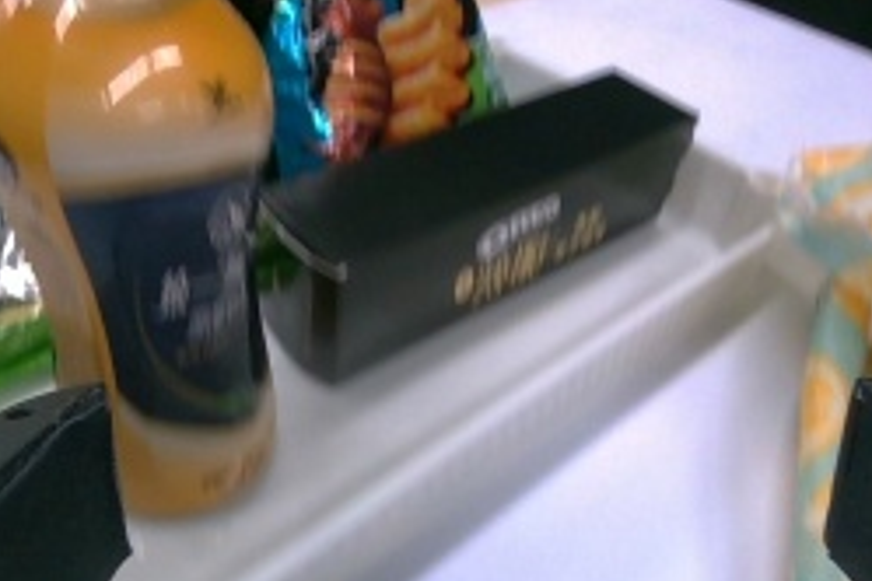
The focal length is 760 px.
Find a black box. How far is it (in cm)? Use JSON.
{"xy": [421, 229], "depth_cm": 24.1}
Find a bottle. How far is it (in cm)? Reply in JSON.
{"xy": [113, 82], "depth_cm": 14.5}
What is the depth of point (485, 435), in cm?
21.3
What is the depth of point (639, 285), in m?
0.321
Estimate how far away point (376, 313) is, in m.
0.248
